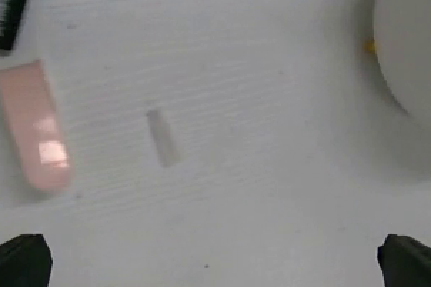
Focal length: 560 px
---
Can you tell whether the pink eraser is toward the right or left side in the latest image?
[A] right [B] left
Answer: B
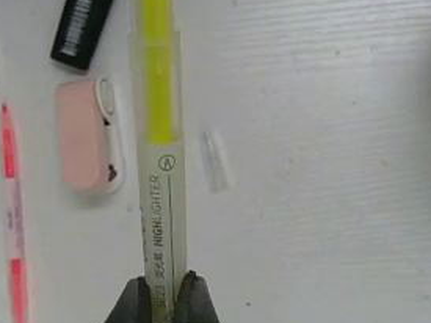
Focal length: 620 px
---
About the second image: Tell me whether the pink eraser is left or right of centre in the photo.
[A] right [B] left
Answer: B
